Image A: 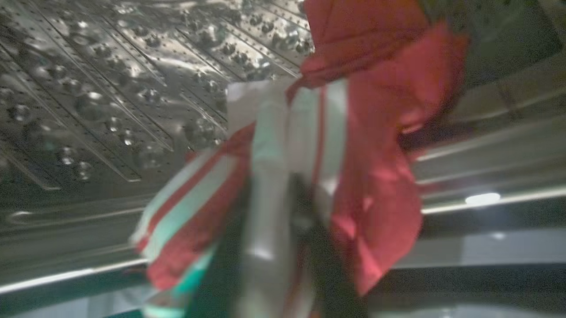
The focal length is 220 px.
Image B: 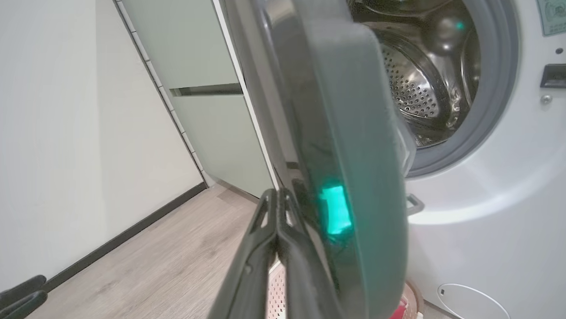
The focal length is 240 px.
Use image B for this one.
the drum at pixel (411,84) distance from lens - 0.71 m
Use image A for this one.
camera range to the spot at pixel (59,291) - 0.12 m
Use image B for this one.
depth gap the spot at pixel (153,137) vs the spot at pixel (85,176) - 0.14 m
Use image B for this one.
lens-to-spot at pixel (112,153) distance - 0.95 m
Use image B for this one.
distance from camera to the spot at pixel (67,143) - 0.85 m
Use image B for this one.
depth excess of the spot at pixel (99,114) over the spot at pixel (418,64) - 0.23 m
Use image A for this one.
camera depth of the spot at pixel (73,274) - 0.13 m
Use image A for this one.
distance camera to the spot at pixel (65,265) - 0.13 m
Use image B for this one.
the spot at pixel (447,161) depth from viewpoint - 0.35 m
